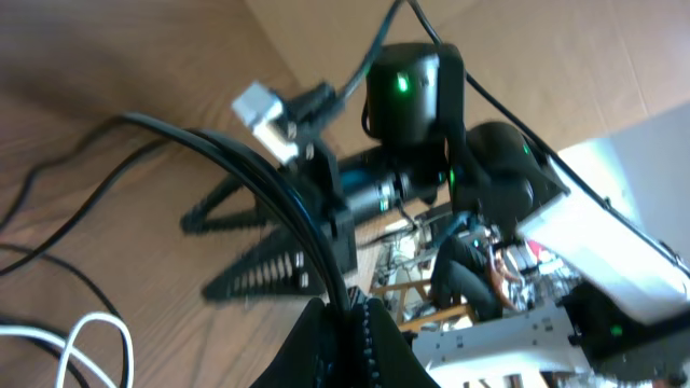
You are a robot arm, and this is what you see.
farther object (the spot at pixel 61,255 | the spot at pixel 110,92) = spot at pixel 110,92
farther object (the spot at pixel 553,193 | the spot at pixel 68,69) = spot at pixel 68,69
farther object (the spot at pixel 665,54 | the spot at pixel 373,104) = spot at pixel 665,54
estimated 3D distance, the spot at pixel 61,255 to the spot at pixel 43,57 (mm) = 227
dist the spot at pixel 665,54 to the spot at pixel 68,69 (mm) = 1035
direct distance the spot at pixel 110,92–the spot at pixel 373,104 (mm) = 369
